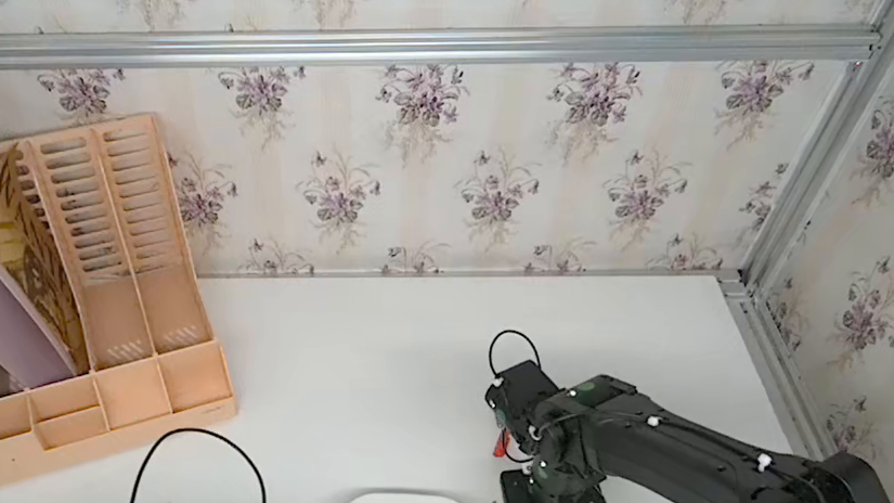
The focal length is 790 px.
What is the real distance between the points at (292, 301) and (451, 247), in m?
0.27
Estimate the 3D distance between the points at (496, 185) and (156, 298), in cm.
53.8
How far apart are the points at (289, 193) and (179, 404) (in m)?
0.36
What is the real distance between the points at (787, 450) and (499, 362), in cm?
50.0
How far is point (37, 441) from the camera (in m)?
0.96
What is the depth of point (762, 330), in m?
1.22
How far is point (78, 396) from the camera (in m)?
0.99
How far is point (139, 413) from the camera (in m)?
1.01
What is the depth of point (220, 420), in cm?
103.8
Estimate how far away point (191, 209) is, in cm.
118.1
